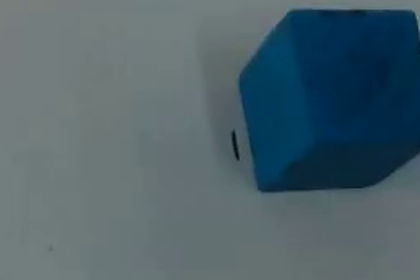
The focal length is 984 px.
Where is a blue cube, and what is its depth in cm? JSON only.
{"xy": [341, 98], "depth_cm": 33.0}
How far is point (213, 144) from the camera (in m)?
0.370
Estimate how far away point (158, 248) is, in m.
0.350
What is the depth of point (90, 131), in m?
0.359
